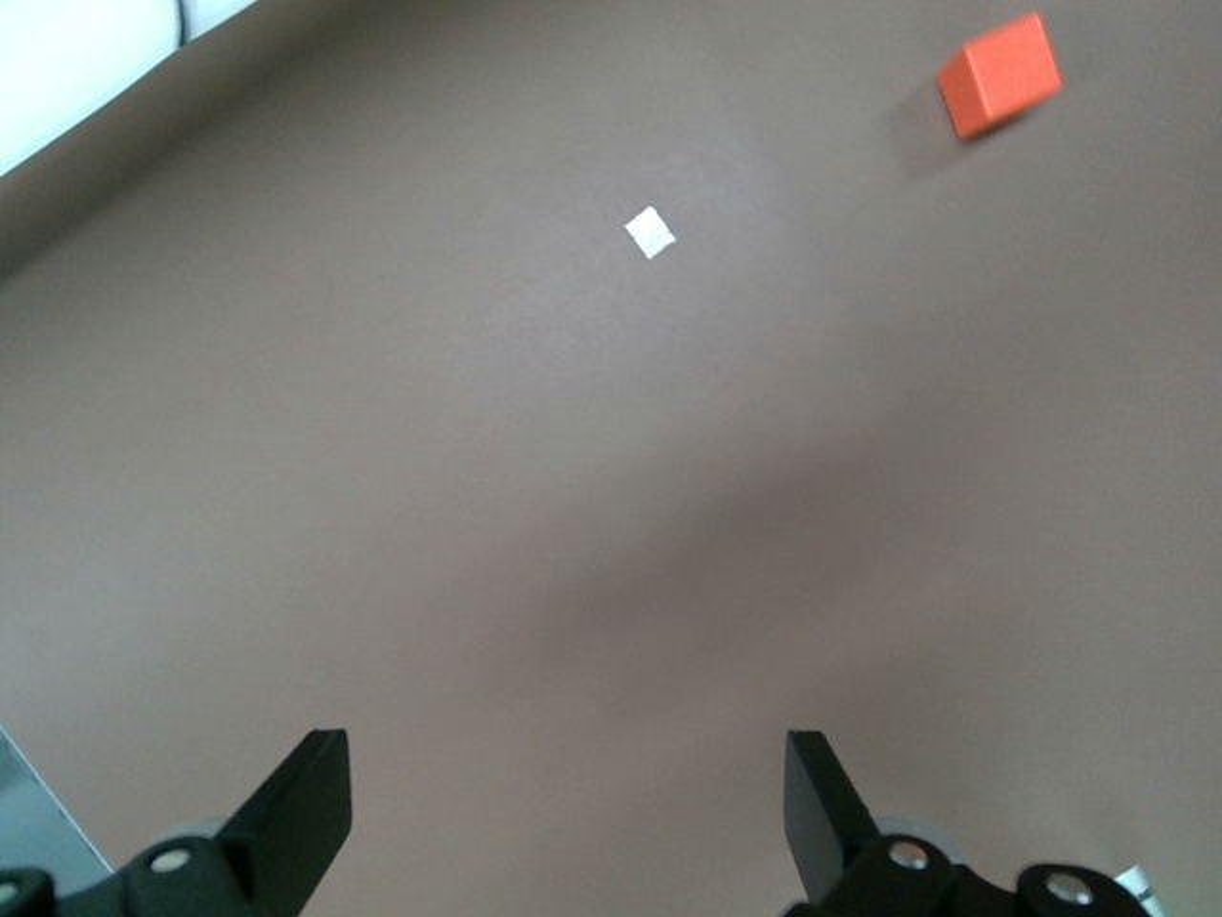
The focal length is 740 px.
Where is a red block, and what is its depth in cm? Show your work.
Pixel: (1003, 71)
Endpoints: (980, 37), (1018, 114)
Size in pixels = √((1018 - 980)² + (114 - 37)²) = 86 px
True size ≈ 5.3 cm
Depth = focal length · true size / size in pixels = 740 · 5.3 / 86 = 45.6 cm
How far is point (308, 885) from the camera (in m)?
0.13
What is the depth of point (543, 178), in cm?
52.8
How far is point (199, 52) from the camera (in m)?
0.51
